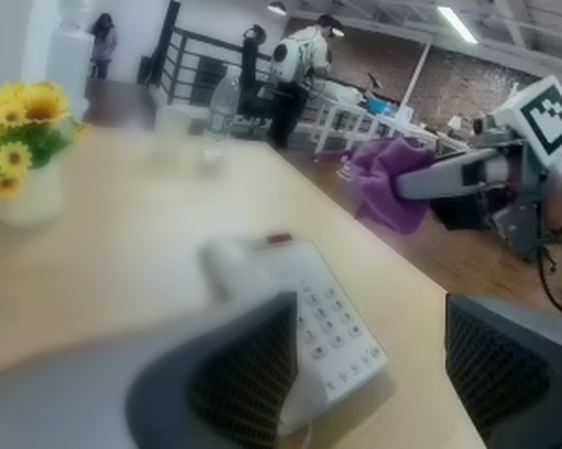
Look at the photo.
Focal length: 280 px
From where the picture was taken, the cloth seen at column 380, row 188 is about 22.7 cm away.
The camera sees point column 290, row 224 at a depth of 56.5 cm.
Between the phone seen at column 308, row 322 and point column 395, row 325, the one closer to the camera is the phone seen at column 308, row 322.
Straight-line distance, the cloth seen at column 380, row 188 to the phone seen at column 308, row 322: 17.4 cm.
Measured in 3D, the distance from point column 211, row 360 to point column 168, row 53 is 455.8 cm.
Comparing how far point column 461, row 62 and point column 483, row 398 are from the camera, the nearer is point column 483, row 398.
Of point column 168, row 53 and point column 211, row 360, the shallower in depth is point column 211, row 360.
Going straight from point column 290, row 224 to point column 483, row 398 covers 50.4 cm.
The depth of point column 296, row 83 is 260.9 cm.
